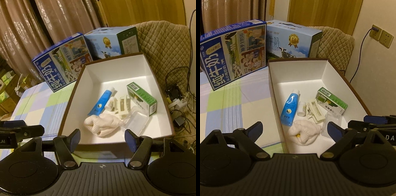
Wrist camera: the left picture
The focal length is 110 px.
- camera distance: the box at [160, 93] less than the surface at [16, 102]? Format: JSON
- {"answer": true}
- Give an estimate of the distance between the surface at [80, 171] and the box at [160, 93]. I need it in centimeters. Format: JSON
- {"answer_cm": 25.4}
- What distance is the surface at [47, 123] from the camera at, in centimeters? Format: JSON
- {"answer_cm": 46.0}
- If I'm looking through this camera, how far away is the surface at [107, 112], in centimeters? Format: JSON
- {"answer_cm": 39.3}
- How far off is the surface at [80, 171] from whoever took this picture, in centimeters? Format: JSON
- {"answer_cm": 5.0}
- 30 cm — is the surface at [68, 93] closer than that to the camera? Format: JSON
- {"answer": false}
